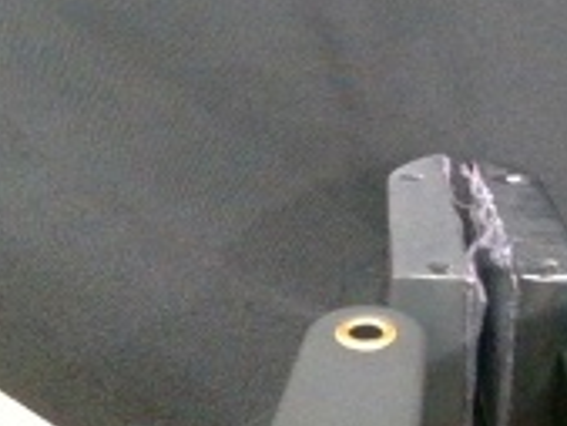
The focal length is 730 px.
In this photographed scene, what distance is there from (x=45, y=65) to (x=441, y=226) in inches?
4.18

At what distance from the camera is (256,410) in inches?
5.01

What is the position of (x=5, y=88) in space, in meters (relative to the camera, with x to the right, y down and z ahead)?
(-0.059, -0.027, 0.165)

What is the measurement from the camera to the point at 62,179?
0.515 ft

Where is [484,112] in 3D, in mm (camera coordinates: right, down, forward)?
(47, -23, 164)

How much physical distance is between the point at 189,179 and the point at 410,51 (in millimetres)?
59

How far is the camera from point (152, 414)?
12.5 centimetres

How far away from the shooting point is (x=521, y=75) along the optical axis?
0.544 ft

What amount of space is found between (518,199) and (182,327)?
64 mm

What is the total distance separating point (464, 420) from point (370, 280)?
2.42 inches

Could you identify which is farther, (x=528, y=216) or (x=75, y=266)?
(x=75, y=266)

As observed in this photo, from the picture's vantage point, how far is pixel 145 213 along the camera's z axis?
6.11 inches

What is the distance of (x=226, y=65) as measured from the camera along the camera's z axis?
167mm

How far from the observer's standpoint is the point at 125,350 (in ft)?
0.447

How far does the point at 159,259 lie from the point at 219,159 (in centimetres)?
2.5

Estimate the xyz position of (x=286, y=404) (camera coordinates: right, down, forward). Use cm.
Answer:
(0.1, 1.8, 6.7)

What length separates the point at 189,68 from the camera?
16.7 cm

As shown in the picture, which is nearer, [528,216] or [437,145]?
[528,216]

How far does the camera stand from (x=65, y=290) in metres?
0.148

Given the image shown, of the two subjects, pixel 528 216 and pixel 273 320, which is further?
pixel 273 320
